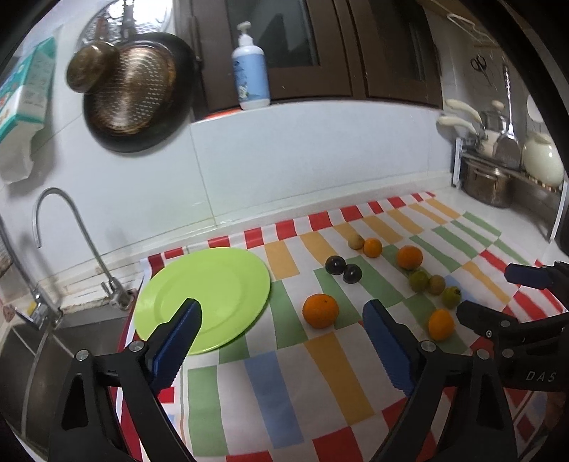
Query: If you measured from the camera, how much farther would the spot at pixel (381, 103) be than the spot at pixel (103, 166)?
Result: I'd say 9.2 cm.
Query: the depth at the spot at pixel (413, 154)?
Result: About 46.6 cm.
Query: For the spot at pixel (248, 116) and the spot at pixel (356, 410), whose distance to the camera is larger?
Result: The spot at pixel (248, 116) is the more distant one.
